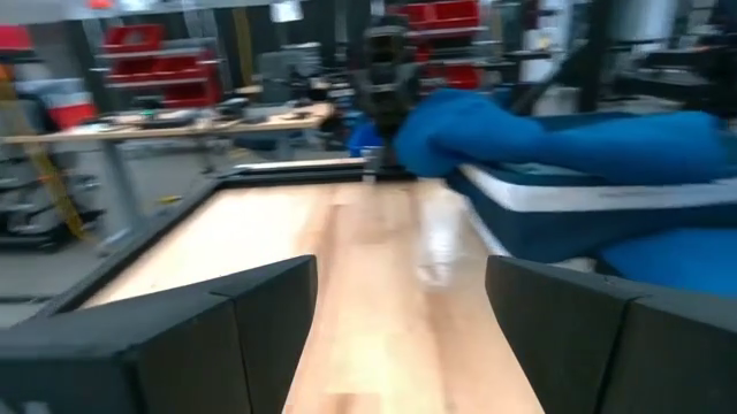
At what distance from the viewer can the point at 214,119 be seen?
2038mm

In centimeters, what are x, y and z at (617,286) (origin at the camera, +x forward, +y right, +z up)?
(7.1, 4.7, -1.5)

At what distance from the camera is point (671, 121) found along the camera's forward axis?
308mm

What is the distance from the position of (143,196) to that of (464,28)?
314.1 centimetres

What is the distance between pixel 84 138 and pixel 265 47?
2292 mm

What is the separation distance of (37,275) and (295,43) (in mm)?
2884

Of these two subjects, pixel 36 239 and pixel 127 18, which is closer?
pixel 36 239

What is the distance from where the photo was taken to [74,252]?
7.496ft

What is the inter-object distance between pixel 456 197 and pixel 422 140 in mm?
245

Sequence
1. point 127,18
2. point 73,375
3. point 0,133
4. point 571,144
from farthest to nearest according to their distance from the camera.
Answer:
point 127,18, point 0,133, point 571,144, point 73,375

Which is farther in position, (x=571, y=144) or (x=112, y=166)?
(x=112, y=166)

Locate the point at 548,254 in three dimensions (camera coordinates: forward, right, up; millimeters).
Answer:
(363, 173, -44)

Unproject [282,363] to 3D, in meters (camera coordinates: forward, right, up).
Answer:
(0.086, -0.021, -0.036)

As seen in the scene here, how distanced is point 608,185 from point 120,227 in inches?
117.08

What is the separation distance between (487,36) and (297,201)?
11.350 ft

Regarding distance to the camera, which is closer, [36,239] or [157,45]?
[36,239]

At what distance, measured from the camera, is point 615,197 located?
32.2 cm

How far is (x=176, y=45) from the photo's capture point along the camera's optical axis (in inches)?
148.09

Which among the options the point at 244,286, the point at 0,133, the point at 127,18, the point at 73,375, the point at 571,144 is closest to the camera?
the point at 73,375

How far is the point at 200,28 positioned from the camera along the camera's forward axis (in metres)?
3.714

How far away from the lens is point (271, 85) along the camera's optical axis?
2.634 m

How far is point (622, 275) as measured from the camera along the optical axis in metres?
0.314

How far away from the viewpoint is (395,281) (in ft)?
1.421
